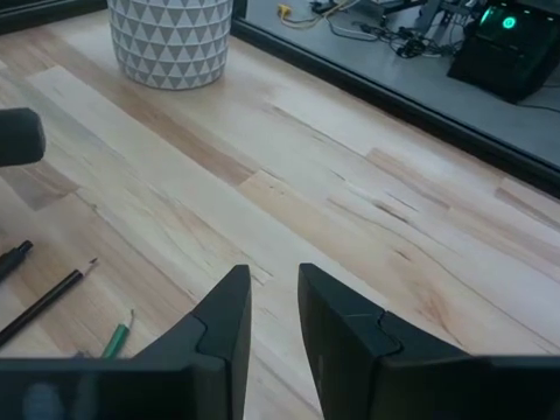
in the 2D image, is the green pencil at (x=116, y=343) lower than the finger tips Yes.
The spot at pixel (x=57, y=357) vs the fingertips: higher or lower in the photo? The spot at pixel (x=57, y=357) is lower in the photo.
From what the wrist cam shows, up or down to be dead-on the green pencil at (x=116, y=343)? Nudge it down.
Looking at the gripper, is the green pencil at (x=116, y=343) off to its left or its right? The answer is left.
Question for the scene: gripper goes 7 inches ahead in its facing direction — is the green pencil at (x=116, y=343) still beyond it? No
